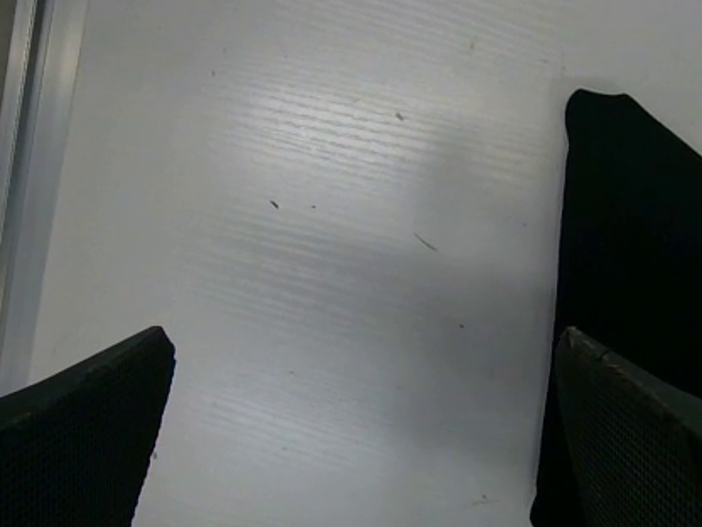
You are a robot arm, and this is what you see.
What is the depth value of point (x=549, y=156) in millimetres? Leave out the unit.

287

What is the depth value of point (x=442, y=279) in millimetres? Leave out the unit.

301

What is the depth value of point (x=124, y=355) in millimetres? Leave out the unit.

126

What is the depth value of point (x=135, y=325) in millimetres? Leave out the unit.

323

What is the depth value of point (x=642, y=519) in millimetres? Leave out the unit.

95

